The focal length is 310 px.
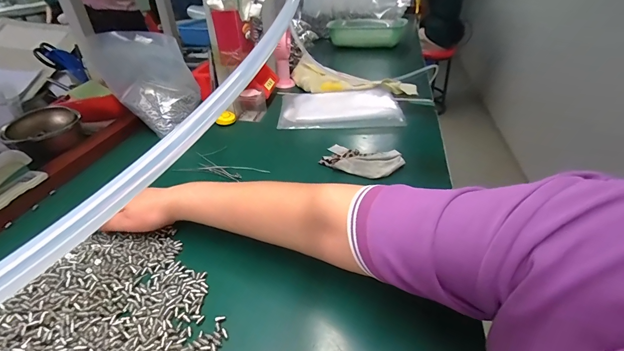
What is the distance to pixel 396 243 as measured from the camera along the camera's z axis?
0.797 feet

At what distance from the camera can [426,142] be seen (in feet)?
2.06

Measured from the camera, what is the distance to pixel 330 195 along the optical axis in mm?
304

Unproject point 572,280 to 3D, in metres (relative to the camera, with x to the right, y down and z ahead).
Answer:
(0.139, 0.056, 0.171)

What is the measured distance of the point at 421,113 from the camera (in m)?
0.68

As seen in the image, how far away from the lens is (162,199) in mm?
371

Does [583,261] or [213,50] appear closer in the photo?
[583,261]

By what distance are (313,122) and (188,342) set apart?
46.5cm

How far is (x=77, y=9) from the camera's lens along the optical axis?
0.64 meters

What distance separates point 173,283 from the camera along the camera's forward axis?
34.4 cm

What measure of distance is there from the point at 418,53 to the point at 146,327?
1.20 meters

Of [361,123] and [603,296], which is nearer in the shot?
[603,296]

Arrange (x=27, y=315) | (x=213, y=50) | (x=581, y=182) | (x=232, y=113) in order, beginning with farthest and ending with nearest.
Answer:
(x=232, y=113) > (x=213, y=50) > (x=27, y=315) > (x=581, y=182)

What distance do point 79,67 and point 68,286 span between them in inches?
23.93

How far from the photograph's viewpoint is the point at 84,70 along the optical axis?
2.352 feet

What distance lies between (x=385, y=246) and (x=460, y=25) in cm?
269.5

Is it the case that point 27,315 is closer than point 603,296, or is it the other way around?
point 603,296

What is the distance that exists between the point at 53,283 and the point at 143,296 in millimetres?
96

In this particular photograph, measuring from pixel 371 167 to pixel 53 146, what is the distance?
0.55 metres

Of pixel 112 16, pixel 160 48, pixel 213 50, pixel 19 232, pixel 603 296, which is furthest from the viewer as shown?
pixel 112 16

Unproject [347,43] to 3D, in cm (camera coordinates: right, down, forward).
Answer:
(13.6, -51.2, 121.7)

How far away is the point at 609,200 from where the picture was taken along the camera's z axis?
0.579ft

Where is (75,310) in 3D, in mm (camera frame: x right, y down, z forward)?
(-241, 138, 309)
